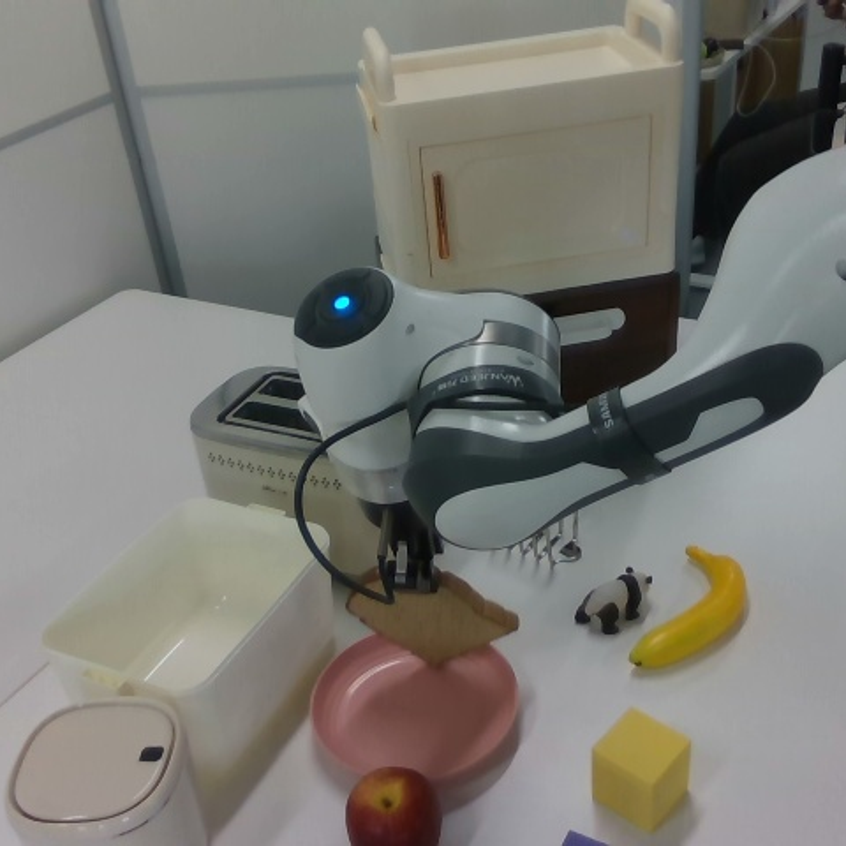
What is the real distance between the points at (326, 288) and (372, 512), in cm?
20.9
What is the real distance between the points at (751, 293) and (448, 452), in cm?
19.6
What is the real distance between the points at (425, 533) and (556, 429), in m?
0.277
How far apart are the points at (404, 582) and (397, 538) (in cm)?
3.6
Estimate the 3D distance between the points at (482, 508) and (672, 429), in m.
0.121
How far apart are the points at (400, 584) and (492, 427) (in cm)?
25.6
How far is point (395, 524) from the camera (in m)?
0.839
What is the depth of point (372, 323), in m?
0.671
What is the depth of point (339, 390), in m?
0.696
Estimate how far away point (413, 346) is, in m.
0.692
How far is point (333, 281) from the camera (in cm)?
70.2
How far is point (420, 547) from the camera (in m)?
0.882
